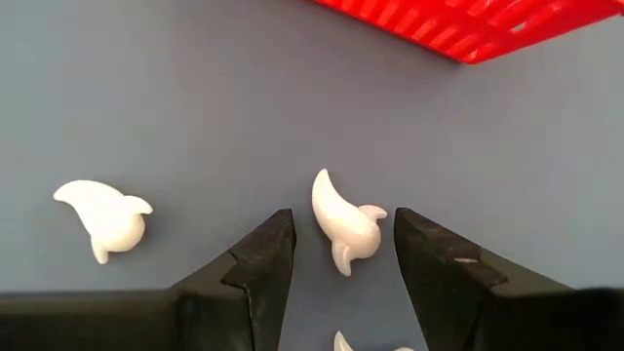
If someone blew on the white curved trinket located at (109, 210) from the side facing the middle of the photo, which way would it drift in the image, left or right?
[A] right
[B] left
B
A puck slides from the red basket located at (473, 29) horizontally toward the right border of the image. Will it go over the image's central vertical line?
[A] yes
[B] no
B
